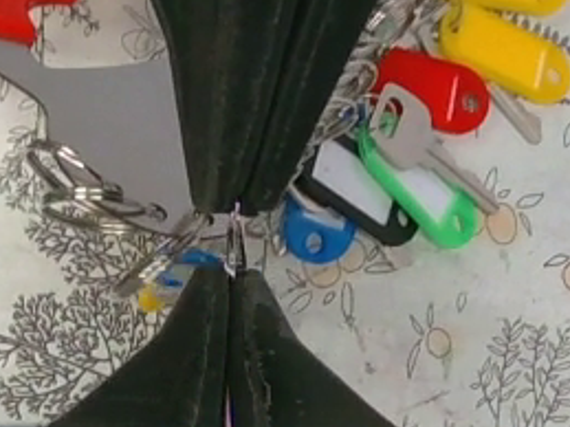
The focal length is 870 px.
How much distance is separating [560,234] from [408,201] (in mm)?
56

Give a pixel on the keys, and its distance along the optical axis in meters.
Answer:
(436, 86), 0.263 meters

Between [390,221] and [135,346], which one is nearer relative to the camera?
[135,346]

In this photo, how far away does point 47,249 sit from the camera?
225 mm

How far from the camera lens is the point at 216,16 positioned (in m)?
0.113

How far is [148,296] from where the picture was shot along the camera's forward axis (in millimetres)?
225

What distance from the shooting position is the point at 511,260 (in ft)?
0.877

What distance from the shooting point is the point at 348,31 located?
0.382 ft

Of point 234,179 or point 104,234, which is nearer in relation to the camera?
point 234,179

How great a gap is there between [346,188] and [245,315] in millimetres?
130

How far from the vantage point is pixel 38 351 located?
0.722ft

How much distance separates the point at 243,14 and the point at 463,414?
176 mm

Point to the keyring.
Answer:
[355,113]

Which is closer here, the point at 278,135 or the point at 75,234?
the point at 278,135

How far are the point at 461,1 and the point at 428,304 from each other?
0.316 feet

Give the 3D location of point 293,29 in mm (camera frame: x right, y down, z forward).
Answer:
(1, -25, 116)

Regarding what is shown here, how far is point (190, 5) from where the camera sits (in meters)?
0.128

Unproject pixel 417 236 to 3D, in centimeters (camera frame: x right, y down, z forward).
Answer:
(3.9, 0.7, 25.9)

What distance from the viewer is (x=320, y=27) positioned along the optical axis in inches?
4.48
